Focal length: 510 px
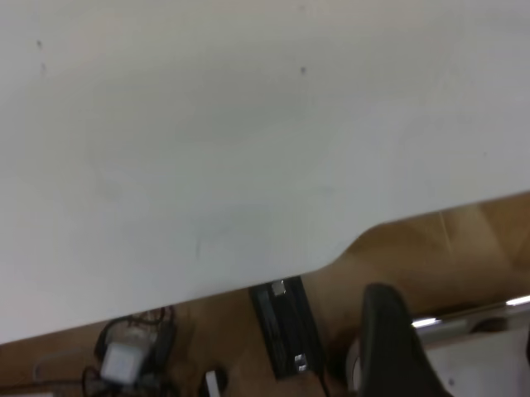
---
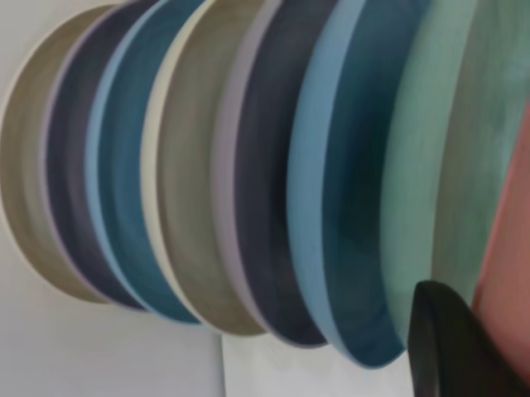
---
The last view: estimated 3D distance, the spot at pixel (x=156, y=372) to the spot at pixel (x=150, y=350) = 0.022 meters
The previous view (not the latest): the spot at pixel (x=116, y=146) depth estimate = 0.411 meters
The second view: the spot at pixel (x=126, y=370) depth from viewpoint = 0.418 meters
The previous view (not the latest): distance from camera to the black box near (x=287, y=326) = 1.235 meters
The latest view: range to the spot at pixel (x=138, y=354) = 0.427 meters
